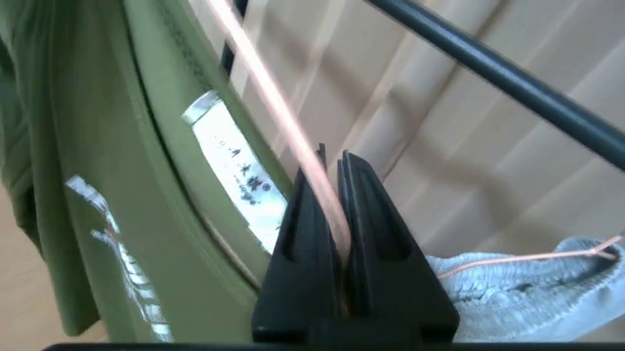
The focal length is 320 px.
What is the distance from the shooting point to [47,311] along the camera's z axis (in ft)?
3.024

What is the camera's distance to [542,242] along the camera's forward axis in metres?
0.450

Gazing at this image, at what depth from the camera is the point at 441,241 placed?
562mm

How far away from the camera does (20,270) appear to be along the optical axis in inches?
37.94

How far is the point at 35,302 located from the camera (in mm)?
926

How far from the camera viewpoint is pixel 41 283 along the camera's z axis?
961mm
